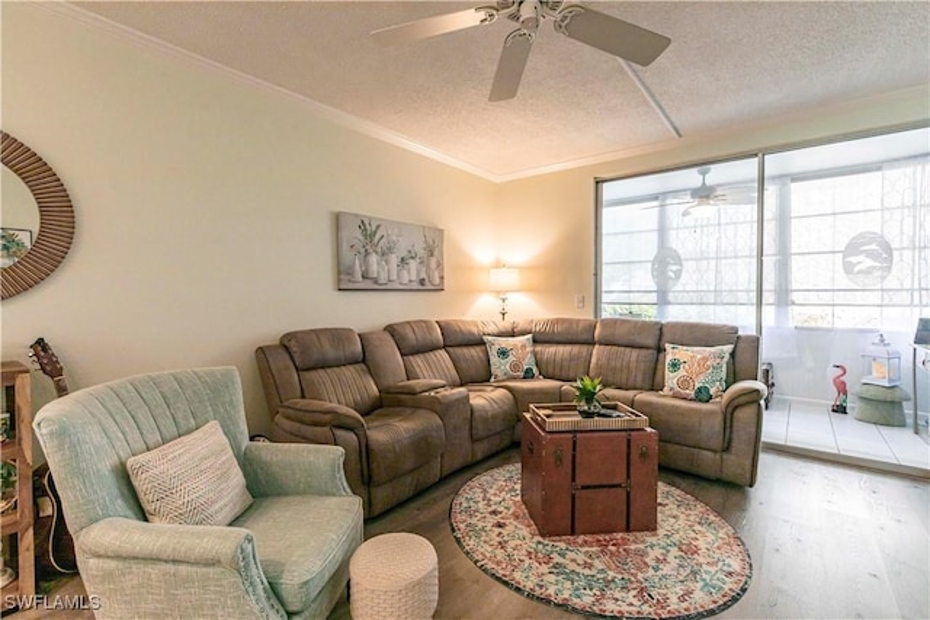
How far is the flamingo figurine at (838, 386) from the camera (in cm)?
341.2
